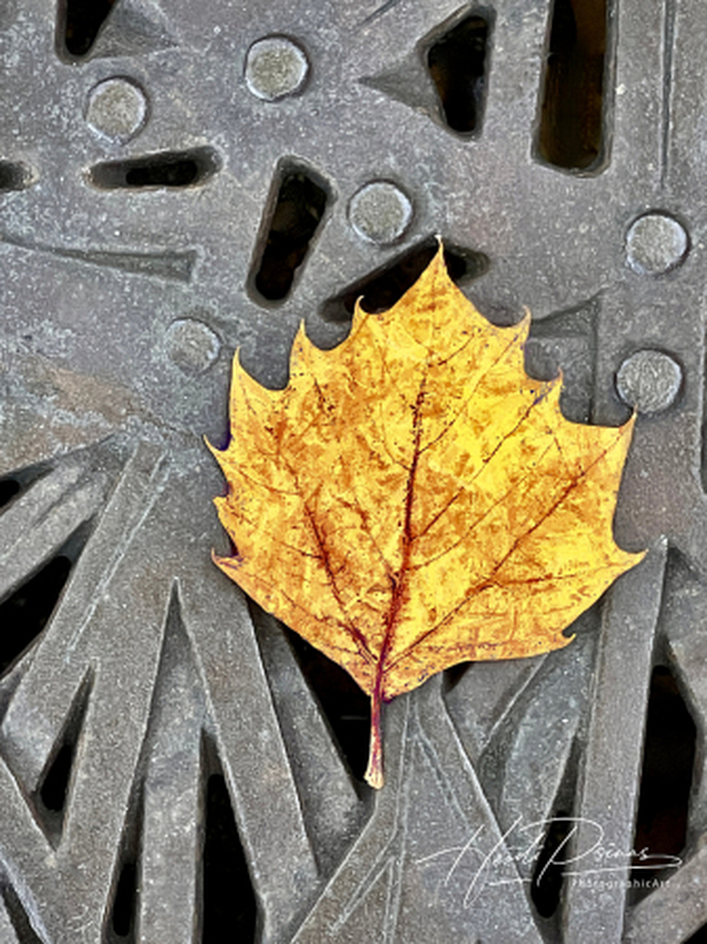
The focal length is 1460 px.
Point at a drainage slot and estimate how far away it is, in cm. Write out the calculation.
Position in the image: (663, 777)
Endpoints: (657, 875), (670, 672)
Apparent span = √((670 - 657)² + (875 - 672)²) = 203 px
True span ≈ 6.3 cm
Depth = focal length × true span / apparent span = 1460 × 6.3 / 203 = 45.3 cm
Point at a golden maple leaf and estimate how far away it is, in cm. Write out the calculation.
Position in the image: (420, 496)
Endpoints: (231, 416), (613, 580)
Apparent span = √((613 - 231)² + (580 - 416)²) = 416 px
True span ≈ 11.3 cm
Depth = focal length × true span / apparent span = 1460 × 11.3 / 416 = 39.7 cm
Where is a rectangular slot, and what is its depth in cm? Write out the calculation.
Position in the image: (288, 231)
Endpoints: (267, 301), (309, 170)
Apparent span = √((309 - 267)² + (301 - 170)²) = 138 px
True span ≈ 4.2 cm
Depth = focal length × true span / apparent span = 1460 × 4.2 / 138 = 44.4 cm
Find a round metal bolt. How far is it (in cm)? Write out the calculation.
Position in the image: (649, 380)
Endpoints: (619, 391), (680, 370)
Apparent span = √((680 - 619)² + (391 - 370)²) = 65 px
True span ≈ 1.8 cm
Depth = focal length × true span / apparent span = 1460 × 1.8 / 65 = 40.4 cm
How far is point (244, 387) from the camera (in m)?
0.402
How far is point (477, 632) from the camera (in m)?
0.403
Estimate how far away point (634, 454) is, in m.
0.411
